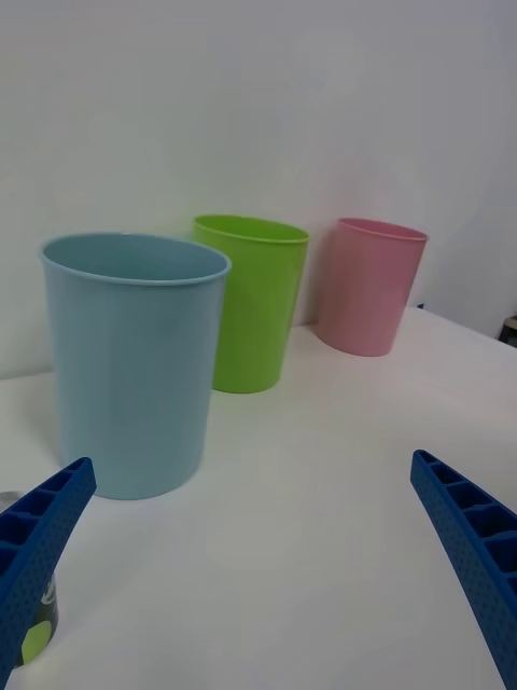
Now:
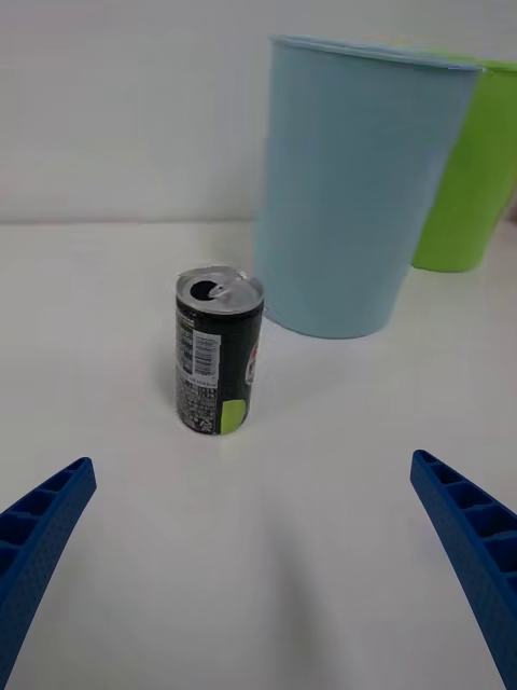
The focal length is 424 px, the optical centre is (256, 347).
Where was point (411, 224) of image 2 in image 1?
[193, 388]
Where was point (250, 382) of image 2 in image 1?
[51, 599]
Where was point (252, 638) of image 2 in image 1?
out of view
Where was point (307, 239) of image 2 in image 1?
[100, 419]
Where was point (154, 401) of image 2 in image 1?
out of view
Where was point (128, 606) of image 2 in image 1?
out of view
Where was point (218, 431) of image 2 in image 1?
[21, 663]
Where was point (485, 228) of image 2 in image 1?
[269, 351]
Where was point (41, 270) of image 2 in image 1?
out of view
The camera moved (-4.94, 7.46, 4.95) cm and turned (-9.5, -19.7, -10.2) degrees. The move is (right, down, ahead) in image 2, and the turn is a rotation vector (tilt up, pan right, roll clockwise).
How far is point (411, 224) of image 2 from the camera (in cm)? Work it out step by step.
Match in image 1: (193, 388)
Lens distortion: small
With the camera's turn undone = (193, 388) rotated by (9.5, 19.7, 10.2) degrees = (340, 319)
Disparity in y = 319 - 224 = 95 px
Pixels from centre = 319 - 347 = -28 px
Depth = (focal length * move down - pixels from centre * move ahead) / disparity = (424 * 7.46 - (-28) * 4.95) / 95 = (3163.04 - (-138.6)) / 95 = 3301.64 / 95 = 34.8 cm
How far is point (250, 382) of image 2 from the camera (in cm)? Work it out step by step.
Match in image 1: (51, 599)
Lens distortion: small
With the camera's turn undone = (51, 599) rotated by (9.5, 19.7, 10.2) degrees = (190, 471)
Disparity in y = 471 - 382 = 89 px
Pixels from centre = 471 - 347 = 124 px
Depth = (focal length * move down - pixels from centre * move ahead) / disparity = (424 * 7.46 - 124 * 4.95) / 89 = (3163.04 - 613.8) / 89 = 2549.24 / 89 = 28.6 cm
